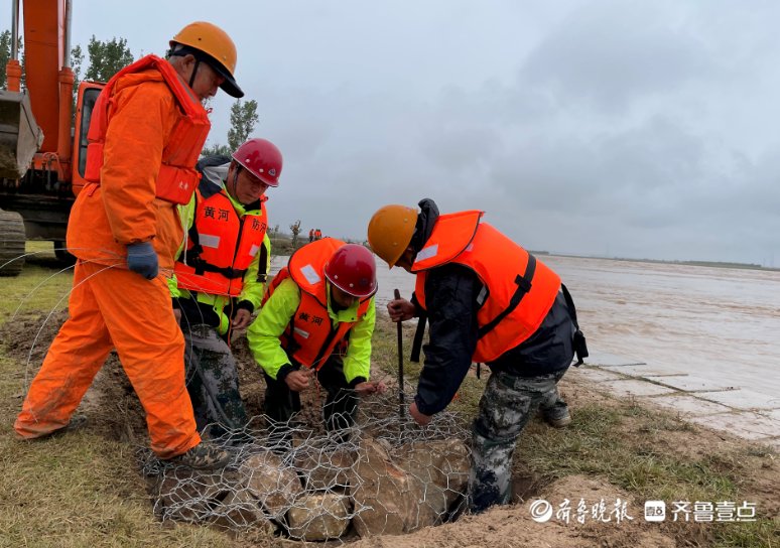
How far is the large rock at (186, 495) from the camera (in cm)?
285.2
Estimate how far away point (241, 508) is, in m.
2.752
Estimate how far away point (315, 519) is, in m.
2.807
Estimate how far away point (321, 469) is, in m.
3.188
